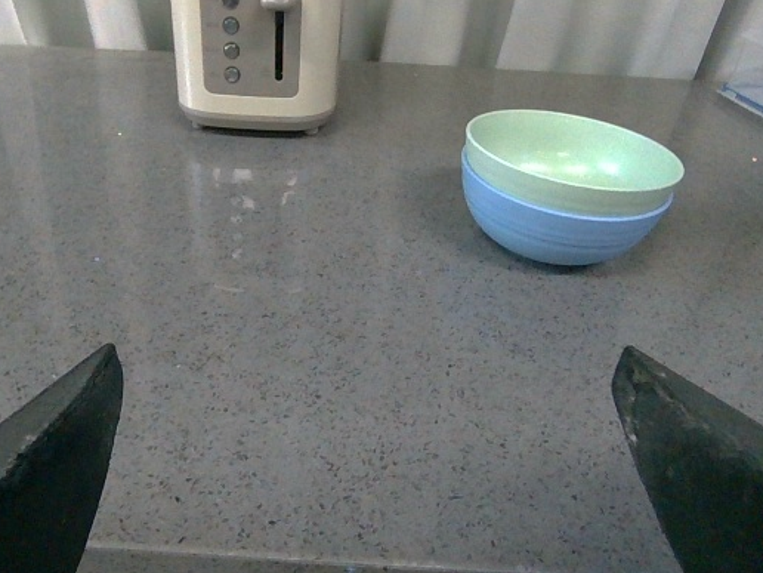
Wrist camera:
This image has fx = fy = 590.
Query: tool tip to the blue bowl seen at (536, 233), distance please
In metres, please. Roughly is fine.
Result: 0.28 m
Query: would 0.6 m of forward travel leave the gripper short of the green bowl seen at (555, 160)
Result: no
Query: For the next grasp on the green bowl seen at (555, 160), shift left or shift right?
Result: right
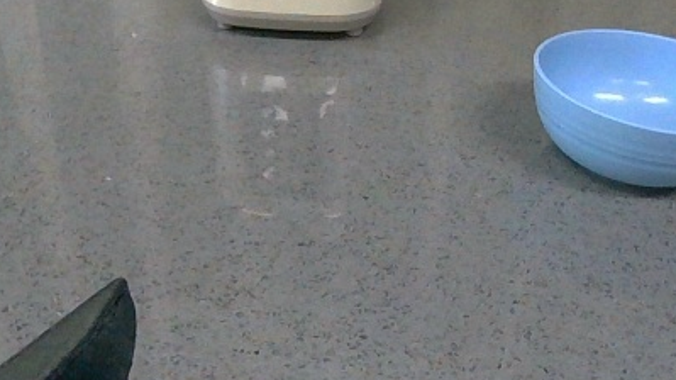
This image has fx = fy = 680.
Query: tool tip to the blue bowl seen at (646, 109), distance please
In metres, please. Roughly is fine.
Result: 0.39 m
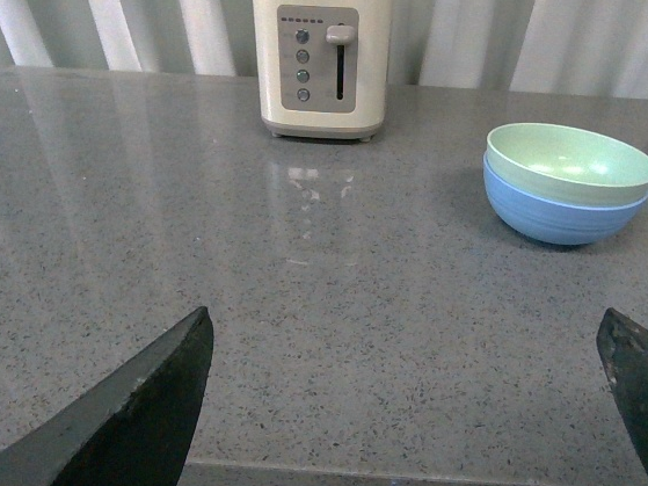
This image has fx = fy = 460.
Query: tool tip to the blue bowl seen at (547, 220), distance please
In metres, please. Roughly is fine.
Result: 0.29 m
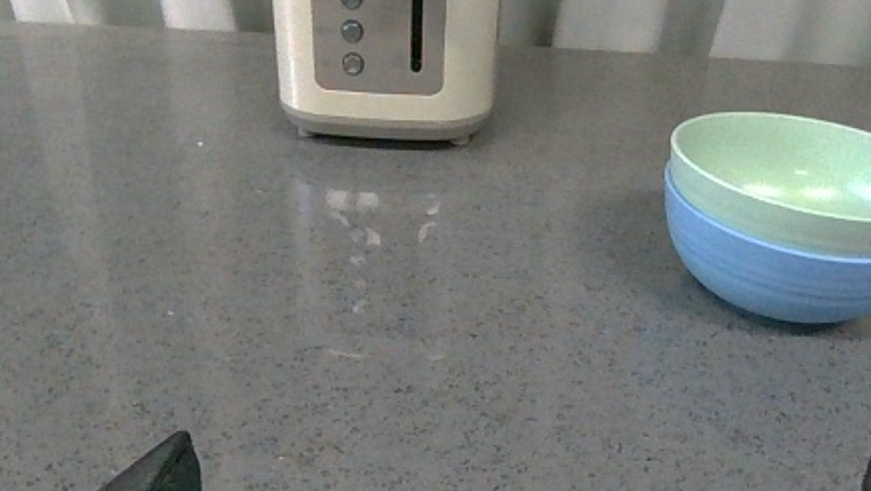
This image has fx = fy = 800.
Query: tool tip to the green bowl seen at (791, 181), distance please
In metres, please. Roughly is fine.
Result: 0.40 m
